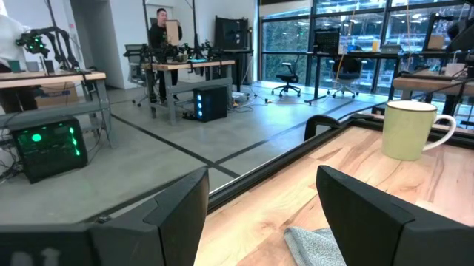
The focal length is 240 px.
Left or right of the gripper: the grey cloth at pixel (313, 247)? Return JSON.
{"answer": "right"}
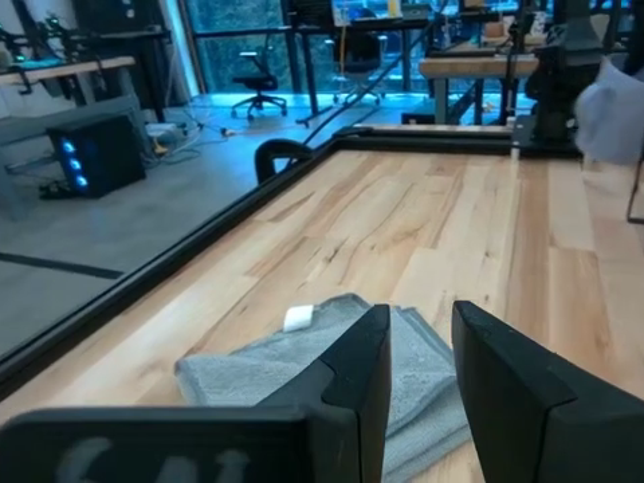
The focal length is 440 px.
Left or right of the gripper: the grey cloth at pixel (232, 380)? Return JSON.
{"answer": "left"}
